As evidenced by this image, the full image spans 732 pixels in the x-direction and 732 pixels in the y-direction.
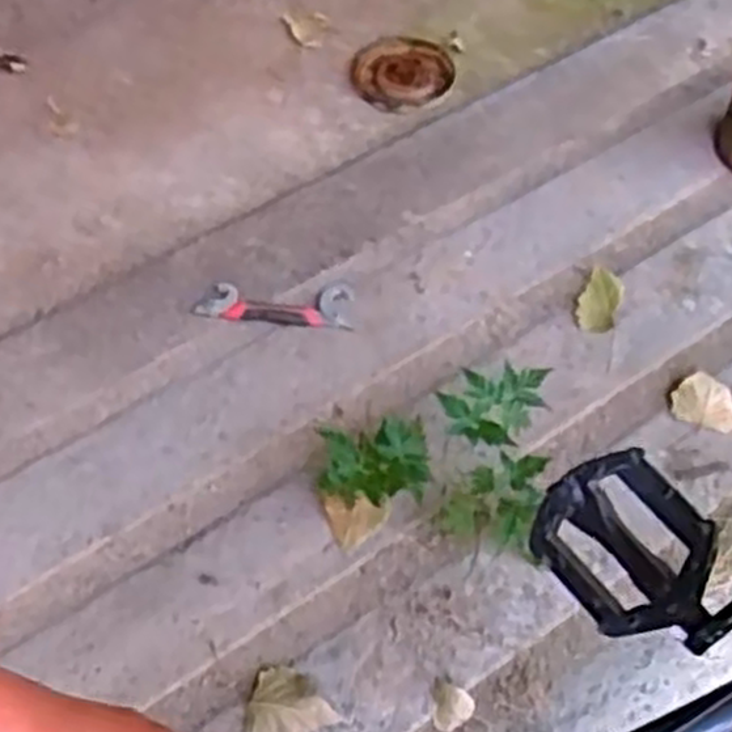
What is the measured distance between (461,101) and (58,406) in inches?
23.30

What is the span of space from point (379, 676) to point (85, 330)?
0.459 m

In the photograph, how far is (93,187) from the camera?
1.192 m

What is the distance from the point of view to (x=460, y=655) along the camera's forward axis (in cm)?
91.5

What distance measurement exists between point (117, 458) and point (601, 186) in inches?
24.31

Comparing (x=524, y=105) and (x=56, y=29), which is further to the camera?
(x=56, y=29)

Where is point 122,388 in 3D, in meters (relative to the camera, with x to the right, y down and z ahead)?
(-0.246, 0.023, 1.022)

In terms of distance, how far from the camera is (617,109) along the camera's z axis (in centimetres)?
125.1

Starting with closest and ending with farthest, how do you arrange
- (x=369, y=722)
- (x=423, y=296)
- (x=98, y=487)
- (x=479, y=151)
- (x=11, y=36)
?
(x=369, y=722)
(x=98, y=487)
(x=423, y=296)
(x=479, y=151)
(x=11, y=36)

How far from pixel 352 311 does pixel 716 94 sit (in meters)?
0.522

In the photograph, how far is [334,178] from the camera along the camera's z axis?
118.5 cm

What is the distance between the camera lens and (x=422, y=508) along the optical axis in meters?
0.952

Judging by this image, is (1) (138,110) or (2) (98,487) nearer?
(2) (98,487)

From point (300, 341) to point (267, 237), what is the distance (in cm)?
14.3

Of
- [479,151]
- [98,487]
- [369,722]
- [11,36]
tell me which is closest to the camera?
[369,722]

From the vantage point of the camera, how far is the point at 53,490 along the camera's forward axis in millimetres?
962

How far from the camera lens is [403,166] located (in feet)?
3.901

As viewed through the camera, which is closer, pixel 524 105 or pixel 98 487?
pixel 98 487

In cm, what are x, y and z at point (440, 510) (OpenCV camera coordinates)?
(7.0, 13.5, 94.7)

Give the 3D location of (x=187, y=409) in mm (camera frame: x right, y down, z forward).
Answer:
(-178, 43, 1011)

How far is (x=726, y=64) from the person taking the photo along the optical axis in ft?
4.107

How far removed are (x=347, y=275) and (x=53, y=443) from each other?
353 millimetres

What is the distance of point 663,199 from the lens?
1156 millimetres
